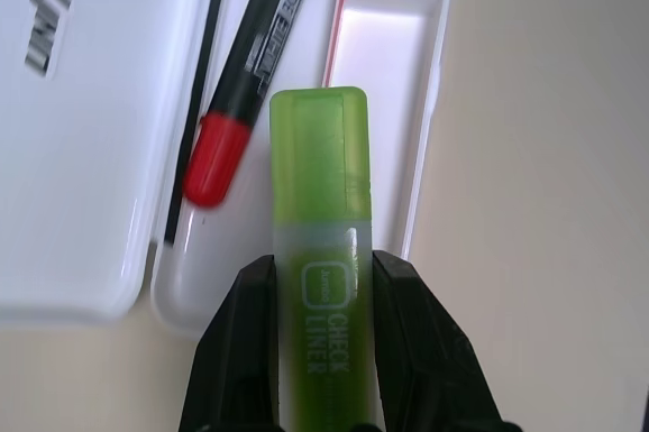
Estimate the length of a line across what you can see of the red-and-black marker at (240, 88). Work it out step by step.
Actual size ~ 1.6 cm
Edge pixels: (219, 81), (263, 97)
Apparent size = sqrt((263 - 219)**2 + (97 - 81)**2) = 47 px
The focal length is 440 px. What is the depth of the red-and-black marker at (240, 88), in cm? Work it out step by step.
Depth = focal length * actual size / apparent size = 440 * 1.6 / 47 = 15.0 cm
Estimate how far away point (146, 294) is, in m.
0.167
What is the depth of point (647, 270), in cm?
16.0
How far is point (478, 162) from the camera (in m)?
0.167
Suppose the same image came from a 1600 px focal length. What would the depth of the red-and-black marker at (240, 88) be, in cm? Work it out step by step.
Depth = focal length * actual size / apparent size = 1600 * 1.6 / 47 = 54.5 cm
